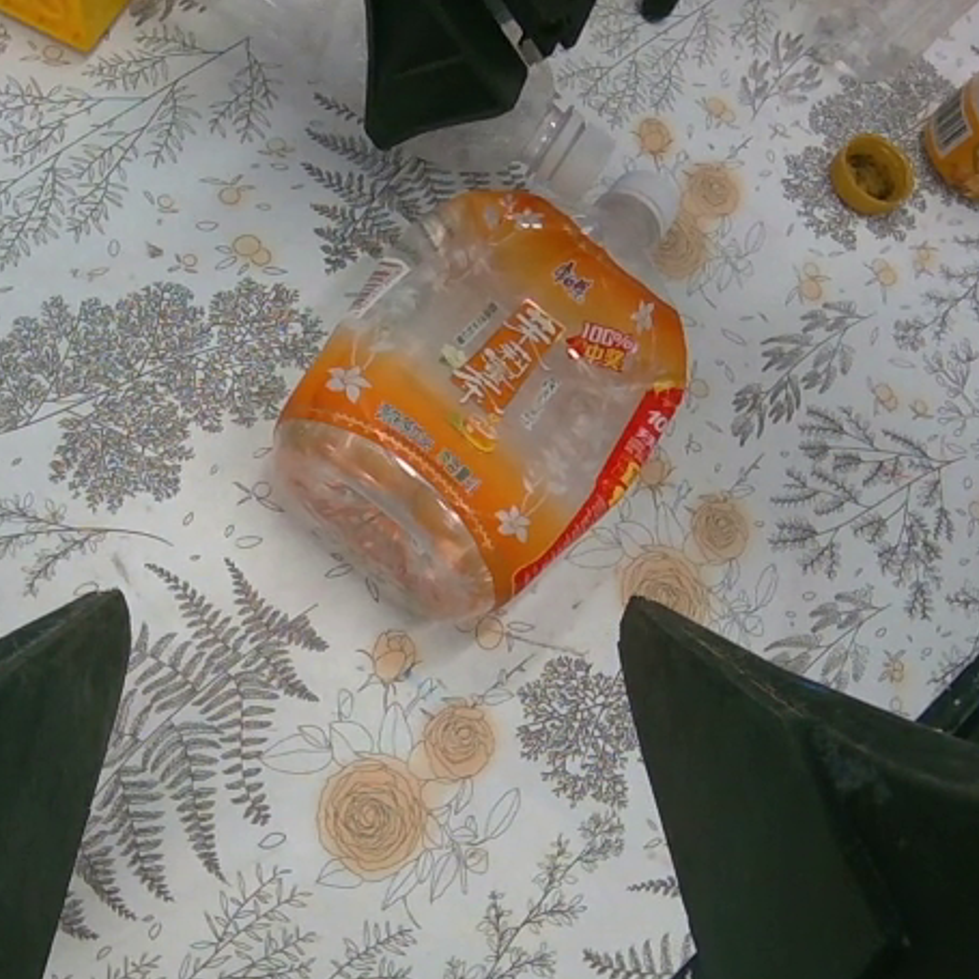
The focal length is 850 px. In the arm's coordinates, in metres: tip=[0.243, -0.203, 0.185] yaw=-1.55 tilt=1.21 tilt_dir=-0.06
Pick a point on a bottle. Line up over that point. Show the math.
Bottle: at (498, 384)
Spot straight below the gripper: (275, 708)
Gap right in the image ≈ 0.063 m
Gap up in the image ≈ 0.105 m
Image right, in the arm's axes = (cos(yaw), sin(yaw)) = (cos(-1.55), sin(-1.55)) = (0.021, -1.000)
Image up, in the arm's axes = (-sin(yaw), cos(yaw)) = (1.000, 0.021)
Move = gap right × image right + gap up × image up = 0.063 × (0.021, -1.000) + 0.105 × (1.000, 0.021) = (0.106, -0.061) m
New position = tip + move = (0.243, -0.203) + (0.106, -0.061) = (0.349, -0.264) m
Distance to move = √(0.106² + (-0.061)²) = 0.122 m
Lined up already (within 0.02 m)? 0.122 ≥ 0.02, so no
